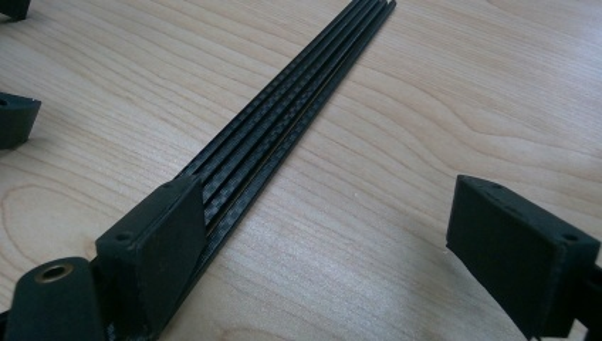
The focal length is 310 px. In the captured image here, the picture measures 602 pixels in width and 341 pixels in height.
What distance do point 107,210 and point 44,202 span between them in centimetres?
2.4

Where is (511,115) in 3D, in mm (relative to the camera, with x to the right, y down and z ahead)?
(96, -25, 139)

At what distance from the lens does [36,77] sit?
0.486 ft

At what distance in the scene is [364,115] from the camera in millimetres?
138

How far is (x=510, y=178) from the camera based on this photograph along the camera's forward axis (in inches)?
4.80

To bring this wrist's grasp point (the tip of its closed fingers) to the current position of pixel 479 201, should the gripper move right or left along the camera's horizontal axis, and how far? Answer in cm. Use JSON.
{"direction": "right", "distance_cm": 3.7}

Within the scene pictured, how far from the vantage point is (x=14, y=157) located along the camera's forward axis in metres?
0.124

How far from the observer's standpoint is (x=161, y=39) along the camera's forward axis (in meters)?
0.165

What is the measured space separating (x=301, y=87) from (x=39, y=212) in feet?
0.370

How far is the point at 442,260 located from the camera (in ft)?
0.342

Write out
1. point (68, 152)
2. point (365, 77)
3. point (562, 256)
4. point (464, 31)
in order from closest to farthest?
point (562, 256) → point (68, 152) → point (365, 77) → point (464, 31)

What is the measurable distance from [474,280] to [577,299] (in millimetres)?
42

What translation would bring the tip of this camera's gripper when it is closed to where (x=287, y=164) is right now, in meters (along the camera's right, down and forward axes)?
(-0.014, -0.009, 0.011)

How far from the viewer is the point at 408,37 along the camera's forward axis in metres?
0.168

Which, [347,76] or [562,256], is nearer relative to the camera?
[562,256]

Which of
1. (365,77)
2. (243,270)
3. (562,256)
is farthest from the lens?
(365,77)

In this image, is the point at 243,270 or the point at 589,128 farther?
the point at 589,128

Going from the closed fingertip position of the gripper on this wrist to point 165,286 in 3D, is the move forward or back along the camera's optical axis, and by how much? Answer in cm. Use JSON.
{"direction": "back", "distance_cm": 4.7}

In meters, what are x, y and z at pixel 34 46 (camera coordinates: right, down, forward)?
(-0.139, -0.065, 0.160)

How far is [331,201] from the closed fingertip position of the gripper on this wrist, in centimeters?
0.6

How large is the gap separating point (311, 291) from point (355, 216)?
31 millimetres

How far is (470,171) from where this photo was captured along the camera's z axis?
12.3 cm

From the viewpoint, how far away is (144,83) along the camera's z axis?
0.147 metres

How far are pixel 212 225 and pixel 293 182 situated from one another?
0.034m

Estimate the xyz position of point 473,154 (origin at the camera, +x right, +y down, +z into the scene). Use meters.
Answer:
(0.072, -0.007, 0.128)

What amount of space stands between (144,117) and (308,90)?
0.244 feet
